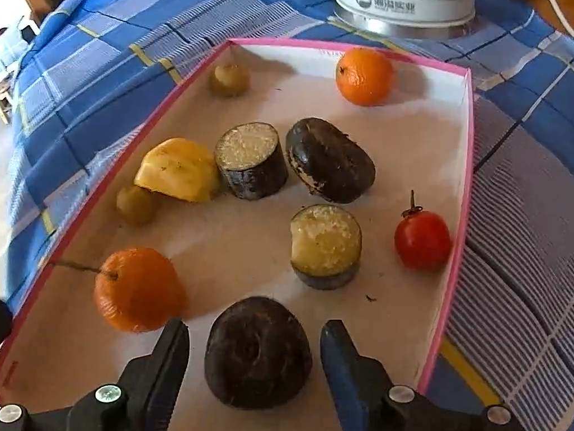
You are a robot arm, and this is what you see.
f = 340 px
Give the 3D distance separating the tomato @ (423, 239) and the pink-rimmed tray @ (465, 157). Answer: Approximately 2.1 in.
I need the width of the dark round fruit. Answer: Approximately 1.4 in.
For this photo, is the dark round fruit or the tomato closer to the camera? Answer: The dark round fruit.
